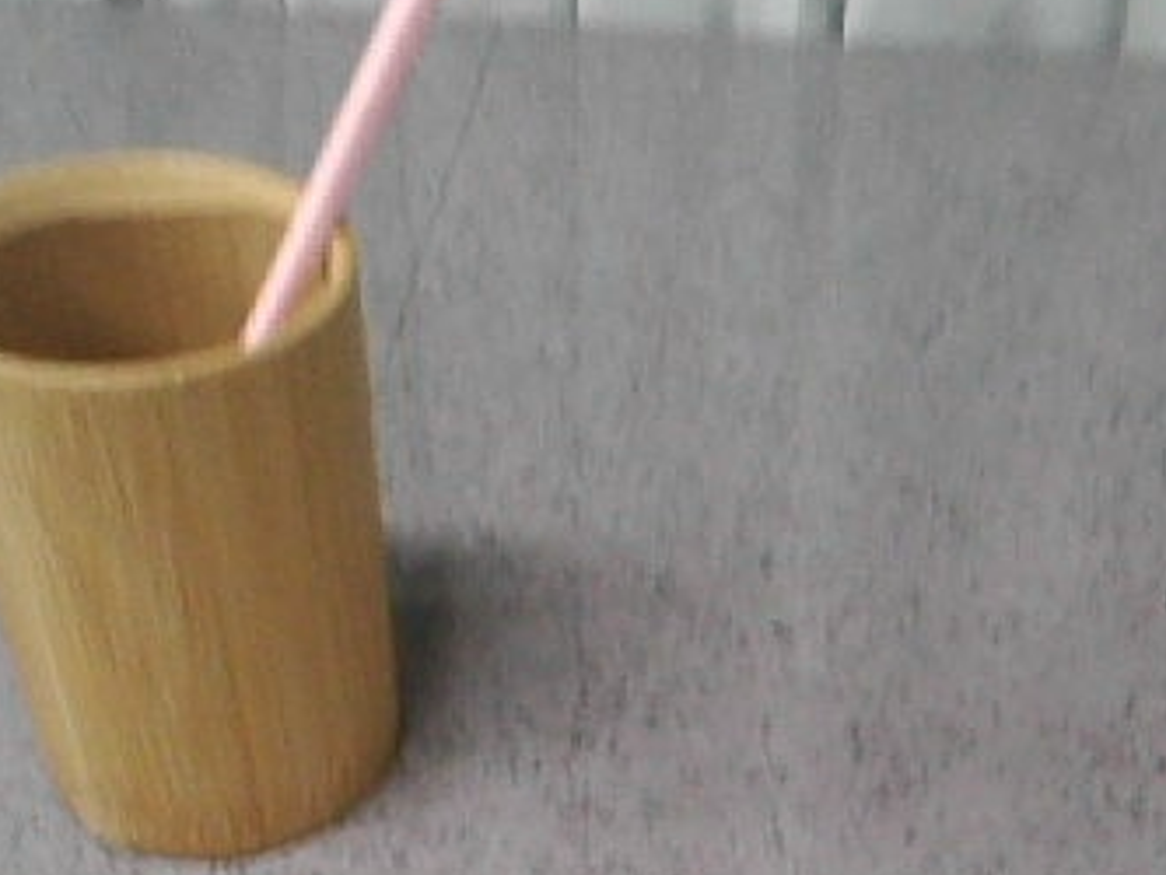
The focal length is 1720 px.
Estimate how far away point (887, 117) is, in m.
0.650
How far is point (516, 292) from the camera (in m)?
0.554
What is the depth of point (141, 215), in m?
0.349
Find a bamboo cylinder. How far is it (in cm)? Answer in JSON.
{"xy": [169, 484], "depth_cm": 30.7}
